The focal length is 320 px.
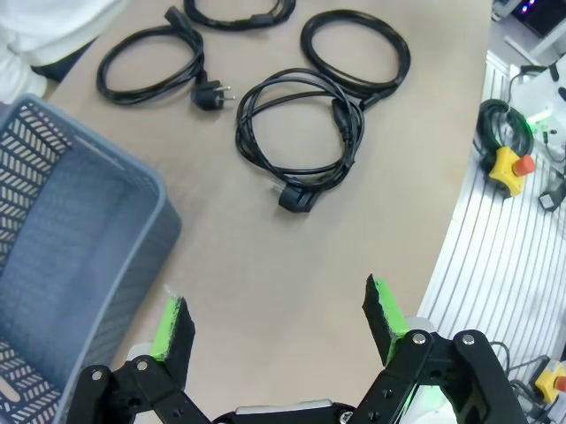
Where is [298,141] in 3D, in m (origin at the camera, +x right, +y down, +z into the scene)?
(0.019, -0.094, 0.394)

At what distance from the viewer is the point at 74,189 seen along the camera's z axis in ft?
1.15

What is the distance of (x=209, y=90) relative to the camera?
0.36 m

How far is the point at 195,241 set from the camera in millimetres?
359

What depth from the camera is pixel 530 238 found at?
57.1 centimetres

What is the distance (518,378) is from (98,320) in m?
0.78

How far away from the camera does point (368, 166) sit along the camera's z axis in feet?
1.31

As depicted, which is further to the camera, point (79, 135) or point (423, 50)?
point (423, 50)

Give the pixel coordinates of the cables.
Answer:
[345,132]

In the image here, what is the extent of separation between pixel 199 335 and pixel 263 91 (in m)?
0.32

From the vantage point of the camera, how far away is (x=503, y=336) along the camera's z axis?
20.61 inches

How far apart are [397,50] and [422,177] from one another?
0.21 metres

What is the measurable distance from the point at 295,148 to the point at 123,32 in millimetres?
337

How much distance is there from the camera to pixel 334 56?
426 millimetres

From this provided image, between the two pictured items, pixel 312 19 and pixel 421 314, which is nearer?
pixel 312 19

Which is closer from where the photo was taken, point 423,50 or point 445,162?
point 445,162

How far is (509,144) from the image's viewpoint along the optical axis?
59.8 cm

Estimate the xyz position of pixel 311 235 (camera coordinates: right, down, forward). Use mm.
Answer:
(33, 22, 374)
